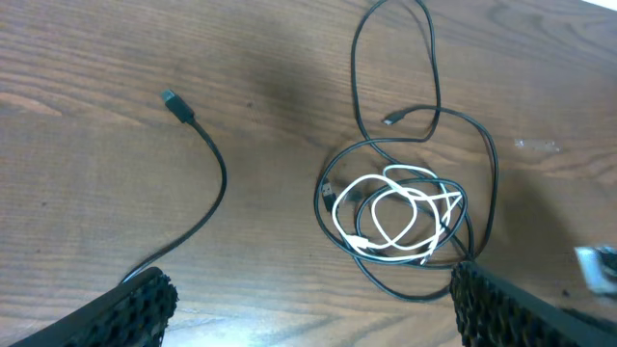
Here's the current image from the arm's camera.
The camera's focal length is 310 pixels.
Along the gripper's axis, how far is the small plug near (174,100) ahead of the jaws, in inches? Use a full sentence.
The along-axis distance from the fingertips to the small plug near (174,100) works out to 9.9 inches.
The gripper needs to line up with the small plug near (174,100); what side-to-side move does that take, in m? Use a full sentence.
Measured left/right from the fingertips, the small plug near (174,100) sits 0.141 metres to the left.
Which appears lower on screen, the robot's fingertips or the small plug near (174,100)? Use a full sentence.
In the photo, the robot's fingertips appear lower than the small plug near (174,100).
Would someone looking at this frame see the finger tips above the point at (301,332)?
Yes.
